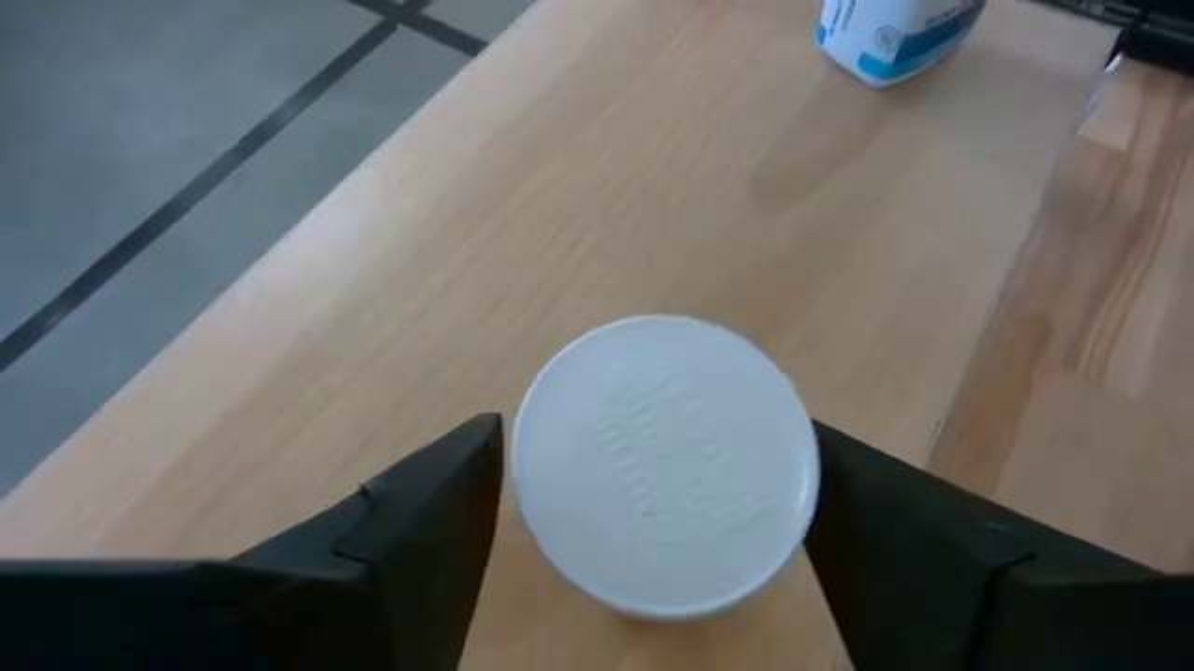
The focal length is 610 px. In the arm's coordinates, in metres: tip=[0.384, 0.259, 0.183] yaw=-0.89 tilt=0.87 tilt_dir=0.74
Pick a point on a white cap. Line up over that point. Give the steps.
White cap: at (665, 487)
Spot straight below the gripper: (656, 445)
Error right in the image ≈ 0.001 m
Error up in the image ≈ -0.013 m
Image right, in the arm's axes = (cos(yaw), sin(yaw)) = (cos(-0.89), sin(-0.89)) = (0.629, -0.777)
Image up, in the arm's axes = (-sin(yaw), cos(yaw)) = (0.777, 0.629)
Move = error right × image right + error up × image up = 0.001 × (0.629, -0.777) + (-0.013) × (0.777, 0.629) = (-0.009, -0.009) m
New position = tip + move = (0.384, 0.259) + (-0.009, -0.009) = (0.375, 0.250) m
Distance to move = √((-0.009)² + (-0.009)²) = 0.013 m
Lined up before the move (within 0.02 m)? 0.013 < 0.02, so yes
